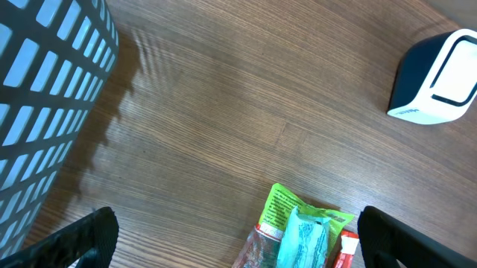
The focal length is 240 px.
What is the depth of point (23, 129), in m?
0.170
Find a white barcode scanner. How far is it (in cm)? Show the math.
Position in the image: (434, 89)
Opposite edges: (432, 37), (432, 123)
Size in the image = 123 - 37 = 86 px
Physical size ≈ 12.5 cm
Depth = focal length · physical size / size in the image = 240 · 12.5 / 86 = 34.9 cm
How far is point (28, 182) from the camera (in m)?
0.220
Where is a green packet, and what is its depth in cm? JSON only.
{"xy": [282, 200], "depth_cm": 33.6}
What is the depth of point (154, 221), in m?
0.325
